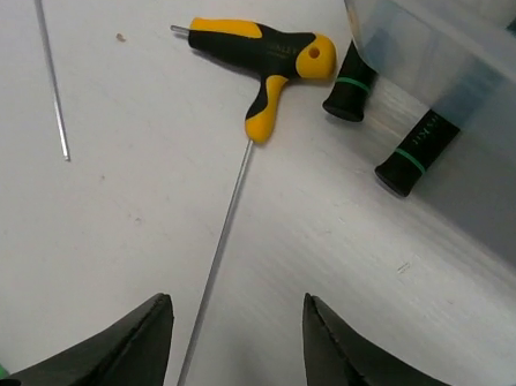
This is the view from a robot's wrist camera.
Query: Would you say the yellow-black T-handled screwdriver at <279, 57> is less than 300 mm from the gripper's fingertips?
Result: yes
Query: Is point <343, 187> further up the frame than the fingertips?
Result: yes
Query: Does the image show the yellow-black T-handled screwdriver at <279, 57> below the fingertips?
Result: no
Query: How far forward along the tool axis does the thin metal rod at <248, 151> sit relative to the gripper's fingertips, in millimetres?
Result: 107
